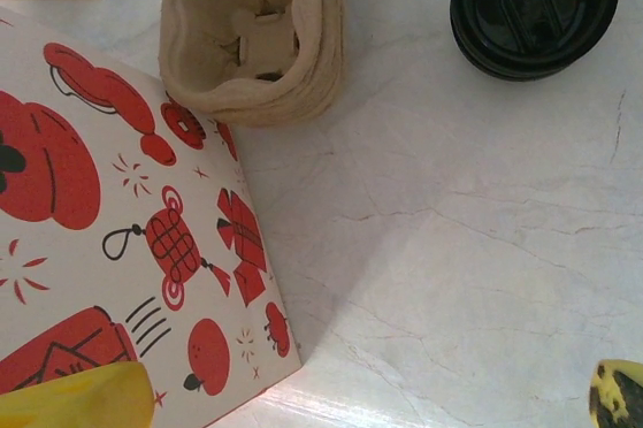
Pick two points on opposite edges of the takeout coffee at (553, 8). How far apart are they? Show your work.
True size: about 9.0 cm
Edges: (450, 8), (615, 8)
Size in the image = 615 - 450 = 165 px
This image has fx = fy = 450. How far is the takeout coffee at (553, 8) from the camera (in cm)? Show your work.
Distance = focal length * true size / size in the image = 450 * 9.0 / 165 = 24.5 cm
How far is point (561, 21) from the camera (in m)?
0.27
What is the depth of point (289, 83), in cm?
24.8
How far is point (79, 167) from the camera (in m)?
0.18
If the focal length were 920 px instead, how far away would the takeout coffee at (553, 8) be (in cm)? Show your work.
Distance = focal length * true size / size in the image = 920 * 9.0 / 165 = 50.2 cm
